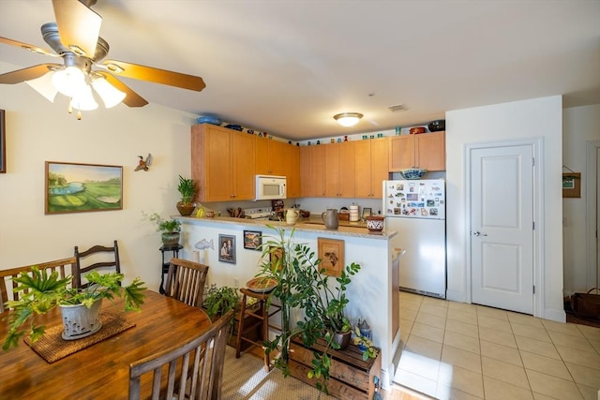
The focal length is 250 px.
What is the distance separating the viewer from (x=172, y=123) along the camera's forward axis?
321 centimetres

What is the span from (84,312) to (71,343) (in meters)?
0.13

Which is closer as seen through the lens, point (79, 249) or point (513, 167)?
point (79, 249)

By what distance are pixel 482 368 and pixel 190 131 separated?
157 inches

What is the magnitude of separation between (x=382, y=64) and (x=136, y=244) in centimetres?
315

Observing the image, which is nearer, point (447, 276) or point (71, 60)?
point (71, 60)

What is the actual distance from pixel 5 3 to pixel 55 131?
1210 millimetres

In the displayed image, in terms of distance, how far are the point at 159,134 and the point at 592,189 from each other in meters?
5.45

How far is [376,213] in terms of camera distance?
180 inches

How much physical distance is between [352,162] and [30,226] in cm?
405

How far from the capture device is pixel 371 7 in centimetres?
145

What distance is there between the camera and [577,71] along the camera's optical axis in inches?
89.4

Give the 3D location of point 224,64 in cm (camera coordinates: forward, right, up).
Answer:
(208, -62, 111)

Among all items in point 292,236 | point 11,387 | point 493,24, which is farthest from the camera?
point 292,236

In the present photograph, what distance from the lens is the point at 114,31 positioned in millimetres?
1639

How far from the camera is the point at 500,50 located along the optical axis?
1.91 metres

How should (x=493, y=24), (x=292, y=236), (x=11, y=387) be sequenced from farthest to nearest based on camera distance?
(x=292, y=236)
(x=493, y=24)
(x=11, y=387)

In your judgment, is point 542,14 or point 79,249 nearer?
point 542,14

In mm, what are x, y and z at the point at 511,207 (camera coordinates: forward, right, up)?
(3131, 2599, -92)

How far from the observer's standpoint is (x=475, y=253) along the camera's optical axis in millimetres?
3320

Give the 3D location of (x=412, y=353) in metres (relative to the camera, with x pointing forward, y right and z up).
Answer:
(2.32, 1.03, -1.40)

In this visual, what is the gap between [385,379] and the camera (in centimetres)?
194

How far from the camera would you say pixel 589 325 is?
2773mm
